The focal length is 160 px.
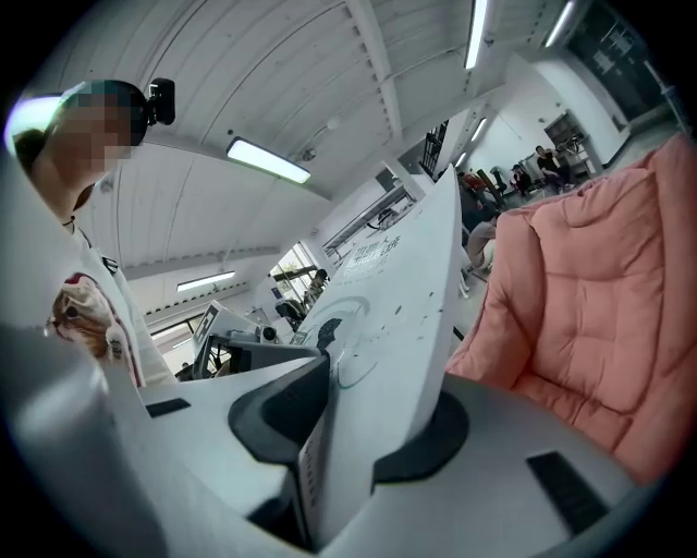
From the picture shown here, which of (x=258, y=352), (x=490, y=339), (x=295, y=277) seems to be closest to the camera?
(x=258, y=352)

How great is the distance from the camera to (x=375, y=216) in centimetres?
306.5

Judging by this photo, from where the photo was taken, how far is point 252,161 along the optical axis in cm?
131.9

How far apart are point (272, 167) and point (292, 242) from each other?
2439 mm

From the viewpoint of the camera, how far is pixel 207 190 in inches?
58.64

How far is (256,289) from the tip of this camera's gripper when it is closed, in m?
5.38

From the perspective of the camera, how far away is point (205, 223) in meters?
1.90

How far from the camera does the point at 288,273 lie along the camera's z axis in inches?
176.94

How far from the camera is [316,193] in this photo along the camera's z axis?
2.87 metres

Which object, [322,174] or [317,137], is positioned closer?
[317,137]

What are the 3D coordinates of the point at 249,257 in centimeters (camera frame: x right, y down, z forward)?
(-222.0, -40.5, 330.6)

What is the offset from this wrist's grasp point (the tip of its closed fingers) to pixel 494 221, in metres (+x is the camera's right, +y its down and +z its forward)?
(1.797, -0.725, 1.491)

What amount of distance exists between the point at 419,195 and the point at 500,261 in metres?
2.77

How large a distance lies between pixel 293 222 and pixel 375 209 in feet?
6.23

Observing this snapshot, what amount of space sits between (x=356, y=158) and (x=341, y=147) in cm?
57.0

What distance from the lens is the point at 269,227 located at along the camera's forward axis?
3124mm

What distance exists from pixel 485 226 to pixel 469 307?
103.3 cm

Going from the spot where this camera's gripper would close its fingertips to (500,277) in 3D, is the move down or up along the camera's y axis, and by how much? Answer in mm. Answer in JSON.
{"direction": "up", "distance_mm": 49}

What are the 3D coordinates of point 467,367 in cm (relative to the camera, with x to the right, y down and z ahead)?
(32.0, 25.1, 35.9)

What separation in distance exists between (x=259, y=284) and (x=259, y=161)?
4.12m

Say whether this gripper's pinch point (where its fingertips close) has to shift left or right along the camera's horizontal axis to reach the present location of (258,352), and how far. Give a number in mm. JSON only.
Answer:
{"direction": "left", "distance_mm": 79}

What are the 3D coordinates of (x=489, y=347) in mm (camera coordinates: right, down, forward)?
(387, 198, 356)

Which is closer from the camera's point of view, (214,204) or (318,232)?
(214,204)

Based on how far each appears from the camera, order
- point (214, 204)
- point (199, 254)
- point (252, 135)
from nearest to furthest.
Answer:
1. point (252, 135)
2. point (214, 204)
3. point (199, 254)

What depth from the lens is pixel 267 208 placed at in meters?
2.59

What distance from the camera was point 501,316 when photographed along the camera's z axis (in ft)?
1.20

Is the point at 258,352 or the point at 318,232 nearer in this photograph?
the point at 258,352
